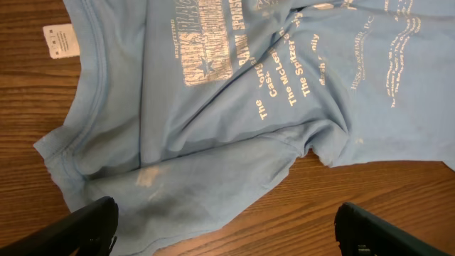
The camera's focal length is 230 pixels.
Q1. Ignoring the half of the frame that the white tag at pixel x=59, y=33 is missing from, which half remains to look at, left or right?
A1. left

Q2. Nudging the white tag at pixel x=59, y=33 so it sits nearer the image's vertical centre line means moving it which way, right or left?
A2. right

